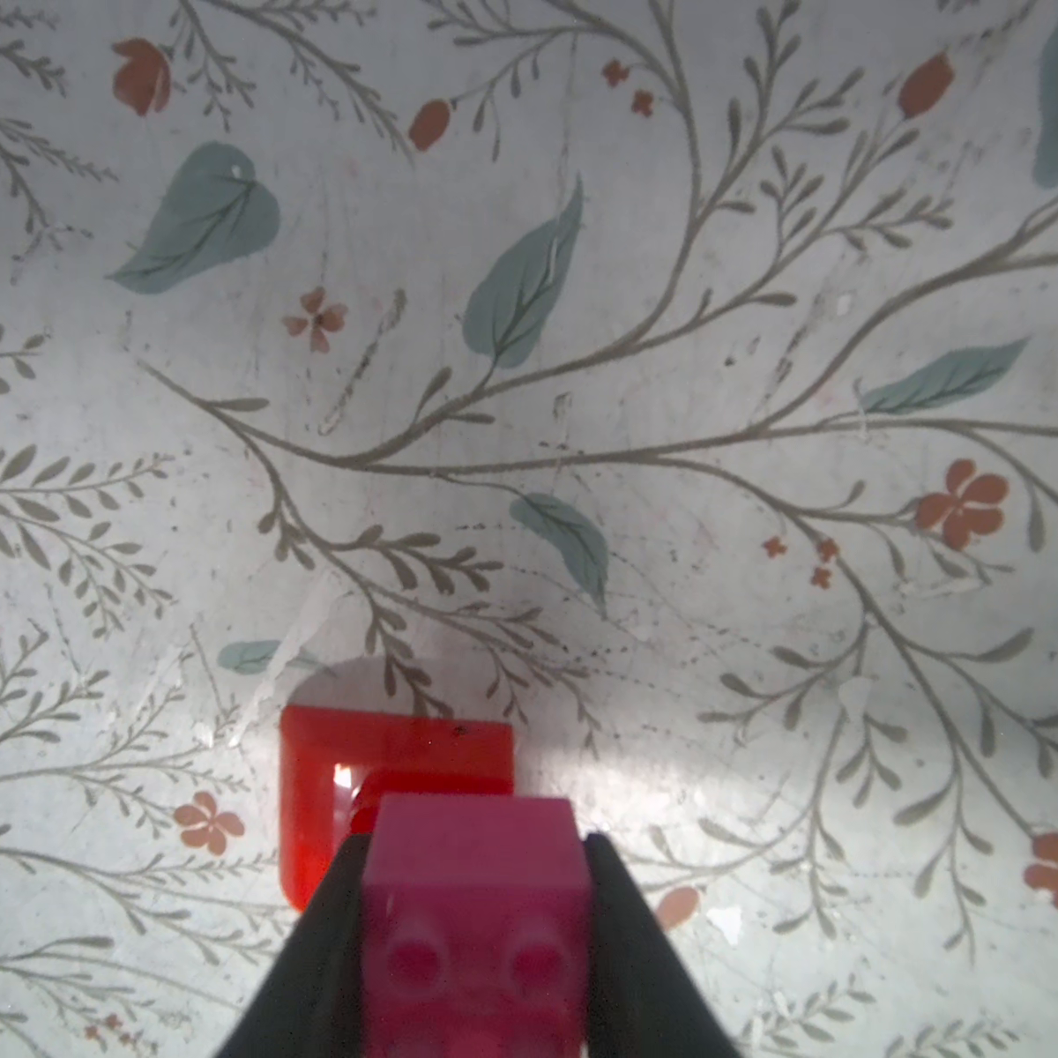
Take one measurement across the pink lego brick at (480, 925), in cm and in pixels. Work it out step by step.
True size ~ 2.9 cm
Edges: (361, 925), (589, 925)
Apparent size = 589 - 361 = 228 px
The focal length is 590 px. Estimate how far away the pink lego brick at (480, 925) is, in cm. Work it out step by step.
Distance = focal length * true size / apparent size = 590 * 2.9 / 228 = 7.5 cm
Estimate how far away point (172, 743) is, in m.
0.12
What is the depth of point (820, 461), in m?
0.11
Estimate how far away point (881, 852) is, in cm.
12.1
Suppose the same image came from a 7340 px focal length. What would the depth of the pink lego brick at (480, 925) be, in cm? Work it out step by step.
Distance = focal length * true size / apparent size = 7340 * 2.9 / 228 = 93.4 cm
